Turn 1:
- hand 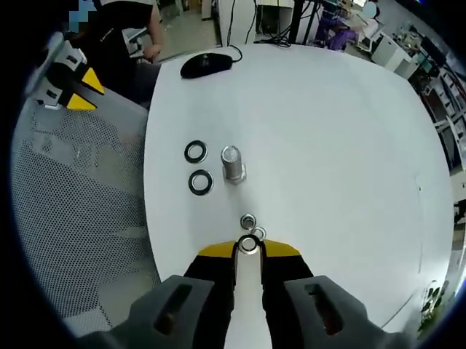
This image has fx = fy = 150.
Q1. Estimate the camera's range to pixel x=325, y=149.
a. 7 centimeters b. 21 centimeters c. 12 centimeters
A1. b

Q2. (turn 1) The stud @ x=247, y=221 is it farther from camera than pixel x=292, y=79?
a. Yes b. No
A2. b

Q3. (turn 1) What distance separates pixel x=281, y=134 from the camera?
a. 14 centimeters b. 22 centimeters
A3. b

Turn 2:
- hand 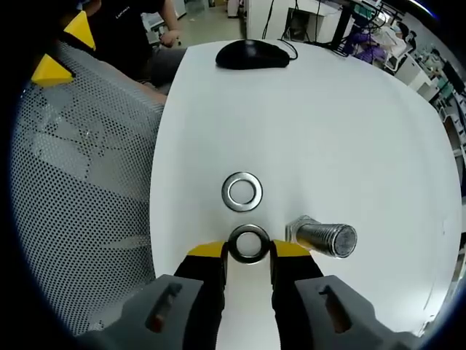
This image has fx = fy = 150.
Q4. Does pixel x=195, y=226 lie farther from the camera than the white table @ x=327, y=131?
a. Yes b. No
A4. b

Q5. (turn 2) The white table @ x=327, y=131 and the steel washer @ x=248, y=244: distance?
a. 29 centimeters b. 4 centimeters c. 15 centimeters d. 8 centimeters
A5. c

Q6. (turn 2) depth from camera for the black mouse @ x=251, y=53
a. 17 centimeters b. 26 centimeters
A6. a

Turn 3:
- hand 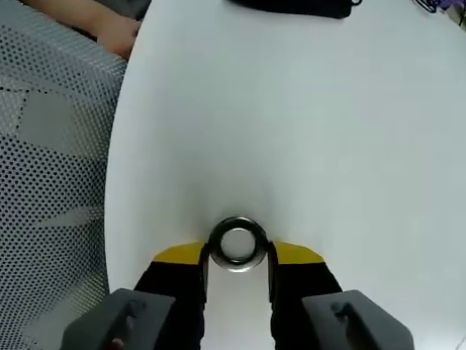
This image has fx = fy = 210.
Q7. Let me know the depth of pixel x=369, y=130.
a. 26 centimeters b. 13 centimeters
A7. b

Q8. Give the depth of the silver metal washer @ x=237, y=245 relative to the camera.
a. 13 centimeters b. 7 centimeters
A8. a

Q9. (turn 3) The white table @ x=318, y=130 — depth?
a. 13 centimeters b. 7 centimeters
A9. a

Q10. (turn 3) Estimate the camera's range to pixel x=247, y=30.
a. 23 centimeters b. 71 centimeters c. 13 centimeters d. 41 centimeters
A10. c

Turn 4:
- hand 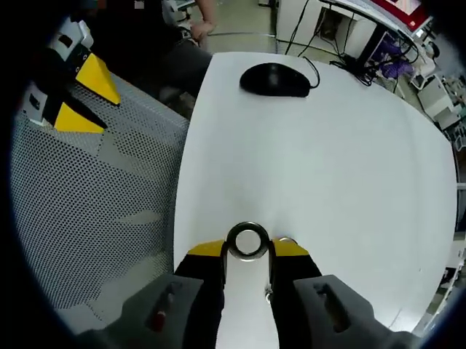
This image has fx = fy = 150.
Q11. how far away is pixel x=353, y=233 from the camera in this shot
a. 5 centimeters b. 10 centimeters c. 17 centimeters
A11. c

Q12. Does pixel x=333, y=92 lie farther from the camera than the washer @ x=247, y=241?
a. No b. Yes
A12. b

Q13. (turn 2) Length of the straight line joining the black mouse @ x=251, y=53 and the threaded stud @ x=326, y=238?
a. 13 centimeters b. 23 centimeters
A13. b

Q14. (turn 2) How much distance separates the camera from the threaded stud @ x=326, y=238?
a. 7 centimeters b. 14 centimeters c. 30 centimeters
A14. a

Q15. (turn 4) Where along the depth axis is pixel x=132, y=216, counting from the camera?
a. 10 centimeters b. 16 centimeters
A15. b

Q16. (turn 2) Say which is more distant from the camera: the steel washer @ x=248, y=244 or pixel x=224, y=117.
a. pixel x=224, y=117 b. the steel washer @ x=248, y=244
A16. a

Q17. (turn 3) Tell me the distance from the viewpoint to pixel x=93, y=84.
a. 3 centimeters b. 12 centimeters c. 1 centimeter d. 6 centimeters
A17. b

